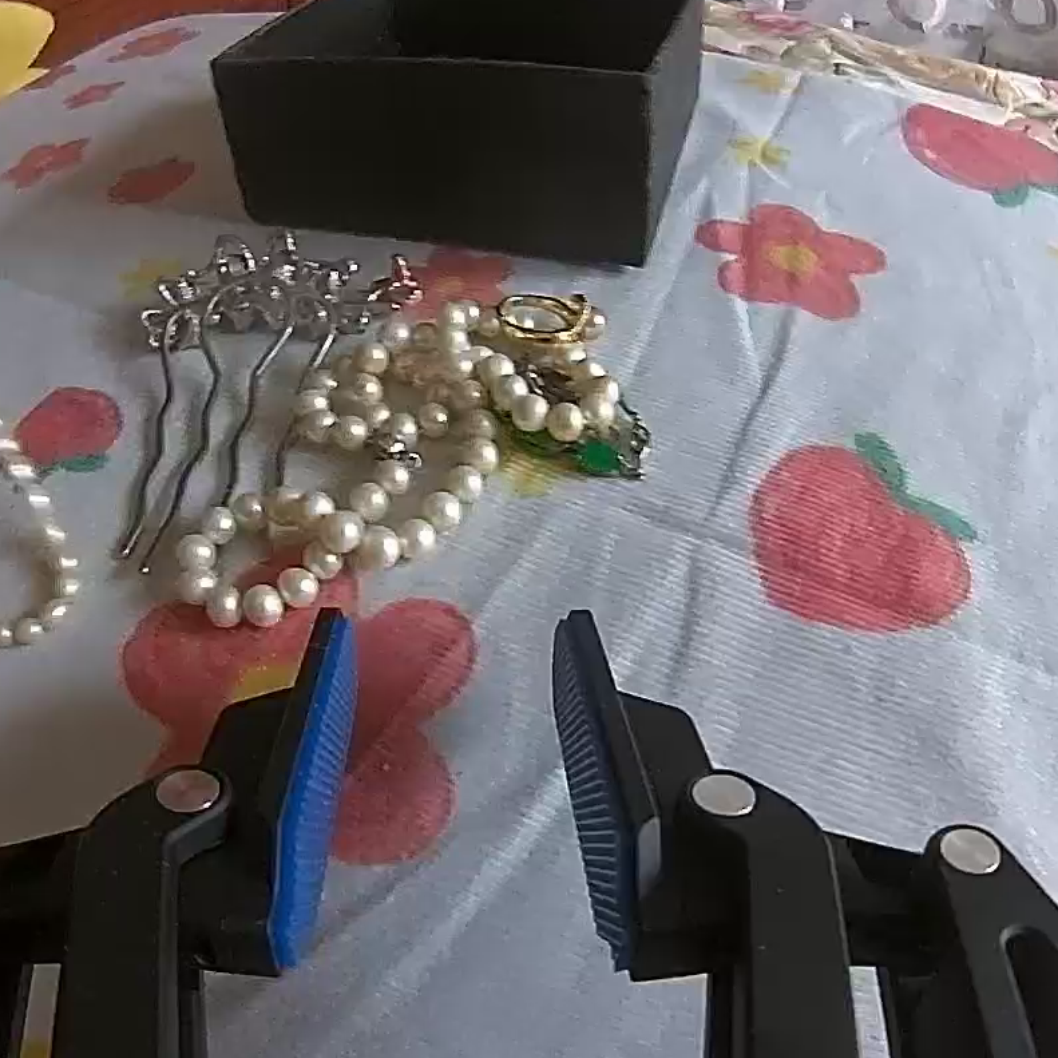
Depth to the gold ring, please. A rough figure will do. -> The estimated depth of the gold ring from the camera is 0.20 m.
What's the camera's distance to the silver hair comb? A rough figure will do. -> The camera depth at the silver hair comb is 0.21 m.
